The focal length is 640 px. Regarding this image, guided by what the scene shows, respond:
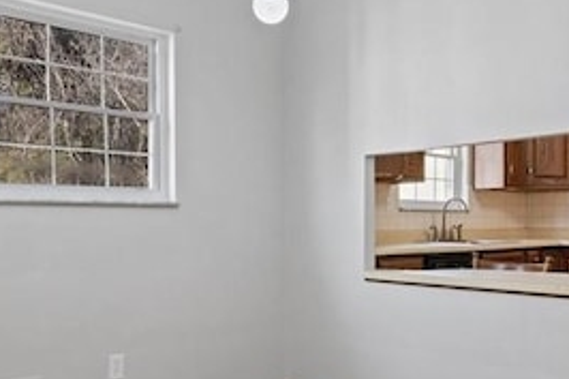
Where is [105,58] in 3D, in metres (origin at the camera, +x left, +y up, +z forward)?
(1.01, 0.73, 3.77)

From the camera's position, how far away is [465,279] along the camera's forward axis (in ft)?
11.2

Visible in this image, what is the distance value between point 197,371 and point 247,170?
4.35 feet

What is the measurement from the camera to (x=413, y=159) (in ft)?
16.0

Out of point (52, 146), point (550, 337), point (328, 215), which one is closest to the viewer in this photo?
point (550, 337)

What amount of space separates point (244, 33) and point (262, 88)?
1.23 feet

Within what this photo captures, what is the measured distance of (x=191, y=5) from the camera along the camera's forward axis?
405 cm

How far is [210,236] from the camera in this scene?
407 cm

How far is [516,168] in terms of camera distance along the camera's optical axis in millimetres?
5967

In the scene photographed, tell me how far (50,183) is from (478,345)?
2413 mm

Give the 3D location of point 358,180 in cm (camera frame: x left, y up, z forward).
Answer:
(-46, 5, 398)

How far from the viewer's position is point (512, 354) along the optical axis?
310 centimetres

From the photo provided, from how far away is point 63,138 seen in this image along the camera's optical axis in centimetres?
357

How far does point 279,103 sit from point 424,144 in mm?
1274

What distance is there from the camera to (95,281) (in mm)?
3551

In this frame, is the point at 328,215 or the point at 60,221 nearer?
the point at 60,221

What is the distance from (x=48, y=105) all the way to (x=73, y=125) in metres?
0.17

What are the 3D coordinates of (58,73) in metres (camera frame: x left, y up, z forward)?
(1.21, 0.61, 3.57)

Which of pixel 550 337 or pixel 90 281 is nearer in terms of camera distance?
pixel 550 337

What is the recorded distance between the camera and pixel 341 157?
4.10m

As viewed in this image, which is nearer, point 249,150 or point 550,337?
point 550,337

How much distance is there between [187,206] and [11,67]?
1212 millimetres

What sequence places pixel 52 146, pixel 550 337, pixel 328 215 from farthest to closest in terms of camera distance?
pixel 328 215
pixel 52 146
pixel 550 337
